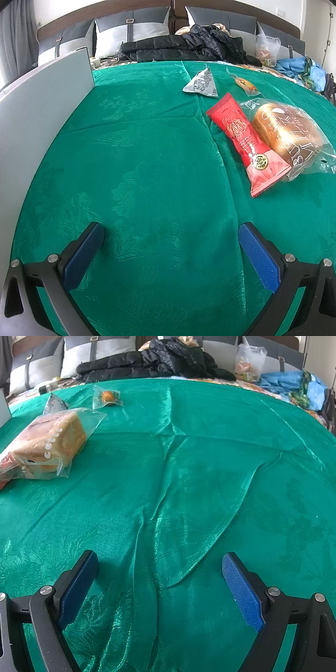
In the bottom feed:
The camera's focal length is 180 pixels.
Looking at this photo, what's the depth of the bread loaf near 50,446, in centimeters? 12.7 cm
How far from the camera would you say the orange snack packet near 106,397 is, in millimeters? 278 mm
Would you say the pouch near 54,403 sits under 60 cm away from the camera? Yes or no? Yes
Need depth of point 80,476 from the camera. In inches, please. 6.6 in
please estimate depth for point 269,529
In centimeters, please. 13.6 cm
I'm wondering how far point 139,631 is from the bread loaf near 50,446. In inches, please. 6.3 in
